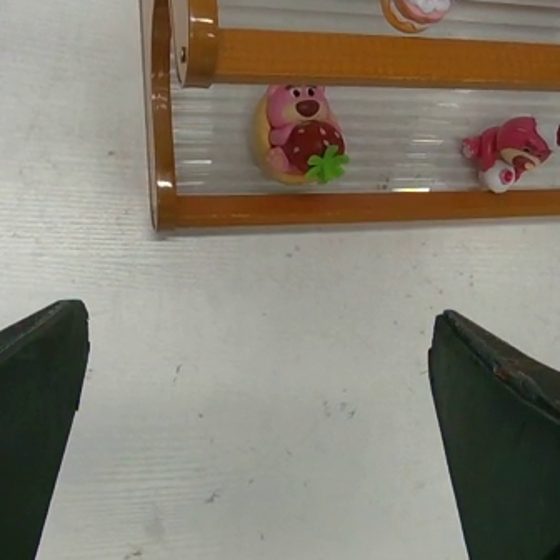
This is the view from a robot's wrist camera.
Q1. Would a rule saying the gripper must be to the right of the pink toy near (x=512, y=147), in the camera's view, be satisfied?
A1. No.

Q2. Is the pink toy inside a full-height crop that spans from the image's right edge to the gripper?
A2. Yes.

